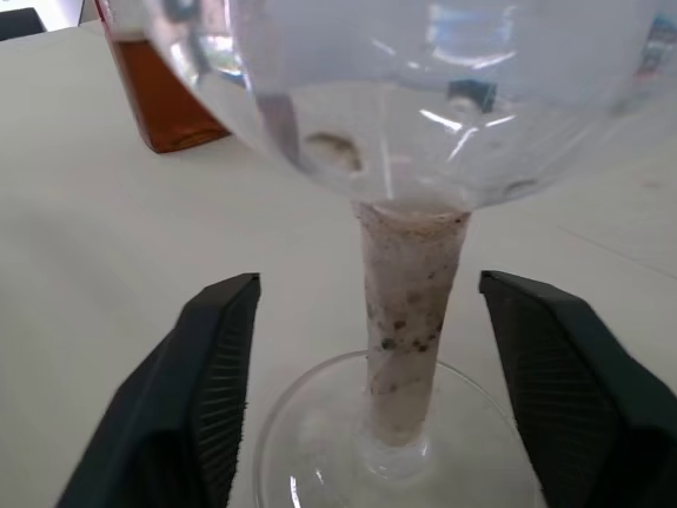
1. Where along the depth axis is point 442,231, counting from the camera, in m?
0.071 m
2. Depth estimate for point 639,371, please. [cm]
6.5 cm
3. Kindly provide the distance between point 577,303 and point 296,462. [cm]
7.7 cm
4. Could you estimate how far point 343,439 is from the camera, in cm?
12.0 cm
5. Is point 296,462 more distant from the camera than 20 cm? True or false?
false
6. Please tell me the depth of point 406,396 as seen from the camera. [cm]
9.7 cm
